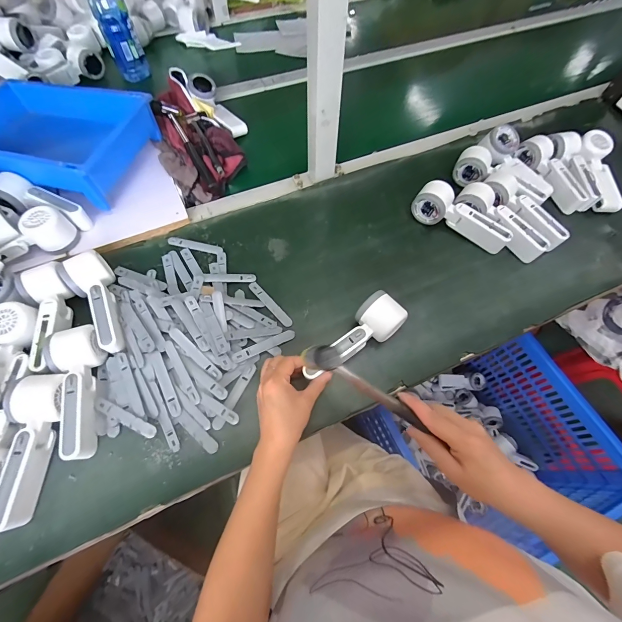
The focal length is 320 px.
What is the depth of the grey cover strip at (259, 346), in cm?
45.5
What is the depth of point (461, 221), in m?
0.516
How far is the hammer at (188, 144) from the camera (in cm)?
61.7
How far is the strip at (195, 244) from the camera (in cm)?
54.5
